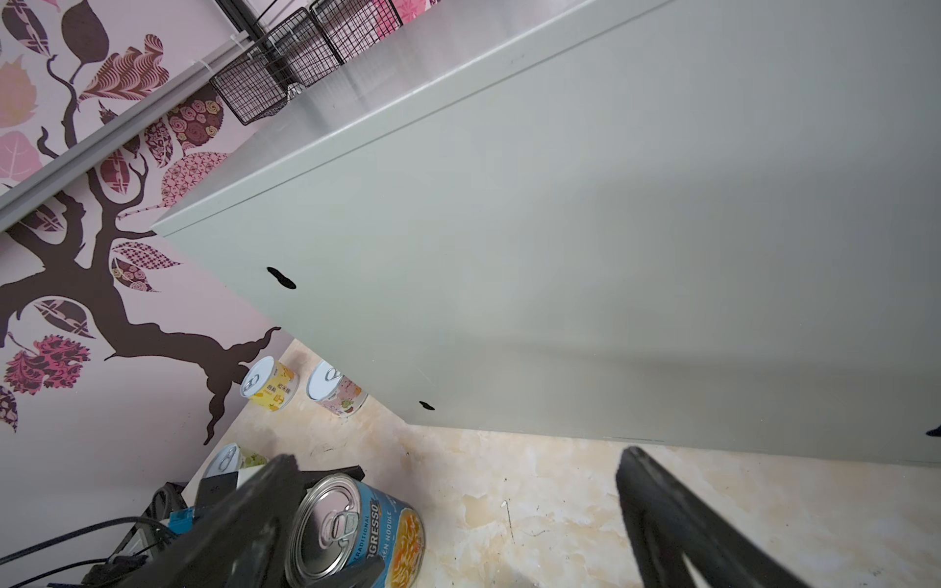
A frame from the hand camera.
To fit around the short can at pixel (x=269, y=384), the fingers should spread 9.3 cm.
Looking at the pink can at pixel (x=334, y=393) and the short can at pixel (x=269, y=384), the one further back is the short can.
